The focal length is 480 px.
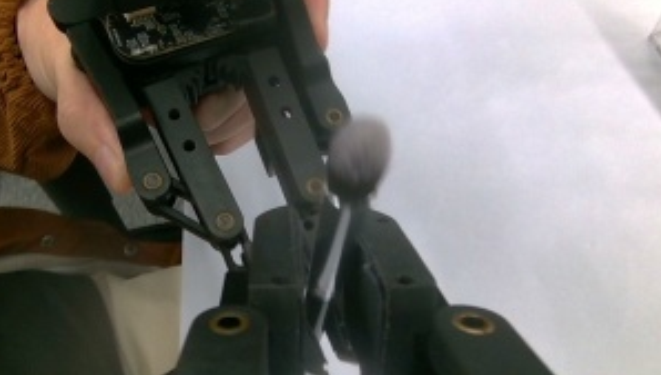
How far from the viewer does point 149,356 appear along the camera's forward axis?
0.35 metres

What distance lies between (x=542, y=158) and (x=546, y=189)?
0.02 m

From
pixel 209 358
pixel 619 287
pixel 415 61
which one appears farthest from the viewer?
pixel 415 61

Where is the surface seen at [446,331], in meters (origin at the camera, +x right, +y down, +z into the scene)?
(0.016, 0.020, 0.068)

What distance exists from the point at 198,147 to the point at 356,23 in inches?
10.59

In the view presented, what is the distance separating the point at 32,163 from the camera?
0.24m

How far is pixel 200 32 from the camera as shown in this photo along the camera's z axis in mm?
138

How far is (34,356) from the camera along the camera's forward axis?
0.30 m

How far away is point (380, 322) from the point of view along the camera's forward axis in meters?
0.08

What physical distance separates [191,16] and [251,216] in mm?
168

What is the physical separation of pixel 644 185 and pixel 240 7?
23.5cm

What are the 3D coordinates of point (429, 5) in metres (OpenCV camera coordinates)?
(0.071, -0.133, 0.371)

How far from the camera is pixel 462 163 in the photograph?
29.3 centimetres

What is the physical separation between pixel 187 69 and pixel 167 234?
1.283ft

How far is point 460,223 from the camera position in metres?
0.27

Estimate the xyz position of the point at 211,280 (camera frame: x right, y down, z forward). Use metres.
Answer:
(-0.069, 0.054, 0.272)

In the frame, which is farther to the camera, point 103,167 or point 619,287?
point 619,287

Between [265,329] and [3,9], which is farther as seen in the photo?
[3,9]

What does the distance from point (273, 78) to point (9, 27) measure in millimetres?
137

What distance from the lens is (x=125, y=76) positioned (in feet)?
0.44

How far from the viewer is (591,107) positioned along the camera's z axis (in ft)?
0.99

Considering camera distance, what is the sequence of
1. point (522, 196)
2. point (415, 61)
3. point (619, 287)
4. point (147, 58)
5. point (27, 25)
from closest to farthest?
point (147, 58) < point (27, 25) < point (619, 287) < point (522, 196) < point (415, 61)
